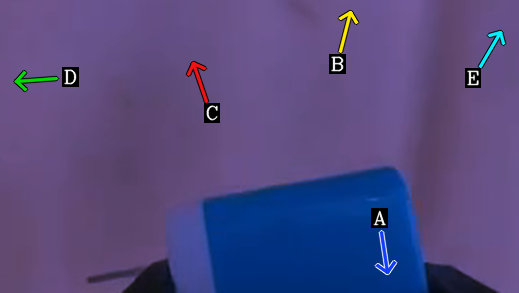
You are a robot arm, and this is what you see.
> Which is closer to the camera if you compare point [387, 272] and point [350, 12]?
point [387, 272]
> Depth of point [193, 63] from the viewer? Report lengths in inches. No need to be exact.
~6 inches
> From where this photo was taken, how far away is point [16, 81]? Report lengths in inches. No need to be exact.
~6 inches
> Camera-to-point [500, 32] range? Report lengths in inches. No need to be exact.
~7 inches
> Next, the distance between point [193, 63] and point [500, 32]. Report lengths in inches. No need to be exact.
~3 inches
